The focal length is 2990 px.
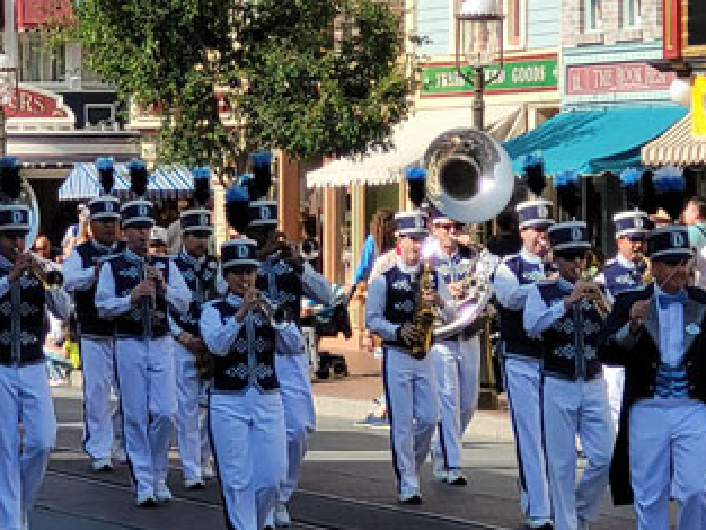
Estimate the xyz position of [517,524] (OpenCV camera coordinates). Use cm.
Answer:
(97, 152, 1754)

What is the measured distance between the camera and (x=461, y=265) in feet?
66.2

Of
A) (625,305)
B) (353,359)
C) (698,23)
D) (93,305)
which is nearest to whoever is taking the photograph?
(625,305)

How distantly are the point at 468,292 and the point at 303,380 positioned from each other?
2.64 metres

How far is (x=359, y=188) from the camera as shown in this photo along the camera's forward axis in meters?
42.3

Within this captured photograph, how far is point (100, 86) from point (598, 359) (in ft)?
140

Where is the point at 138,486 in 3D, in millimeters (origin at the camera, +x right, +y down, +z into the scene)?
(-1333, 1376, 18648)

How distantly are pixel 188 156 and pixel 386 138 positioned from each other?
2618 millimetres

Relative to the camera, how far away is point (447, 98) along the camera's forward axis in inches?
1591

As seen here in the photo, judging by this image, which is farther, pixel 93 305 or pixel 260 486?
pixel 93 305

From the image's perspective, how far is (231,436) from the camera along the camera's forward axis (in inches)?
608

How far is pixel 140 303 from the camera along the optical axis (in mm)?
18754

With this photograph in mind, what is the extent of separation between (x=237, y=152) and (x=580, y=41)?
449cm

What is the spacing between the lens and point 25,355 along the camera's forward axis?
1711 cm

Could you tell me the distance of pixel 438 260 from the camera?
20.1 metres

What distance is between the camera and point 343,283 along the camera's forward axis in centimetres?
4343

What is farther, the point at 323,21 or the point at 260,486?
the point at 323,21

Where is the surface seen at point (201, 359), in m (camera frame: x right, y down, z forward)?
(-0.83, 0.52, 16.48)

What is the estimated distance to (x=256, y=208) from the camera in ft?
57.1

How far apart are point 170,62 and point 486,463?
16103mm

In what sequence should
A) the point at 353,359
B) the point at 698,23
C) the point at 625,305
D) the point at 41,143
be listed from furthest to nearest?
1. the point at 41,143
2. the point at 353,359
3. the point at 698,23
4. the point at 625,305

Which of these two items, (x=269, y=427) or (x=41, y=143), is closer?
(x=269, y=427)

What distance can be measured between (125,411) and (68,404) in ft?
31.1
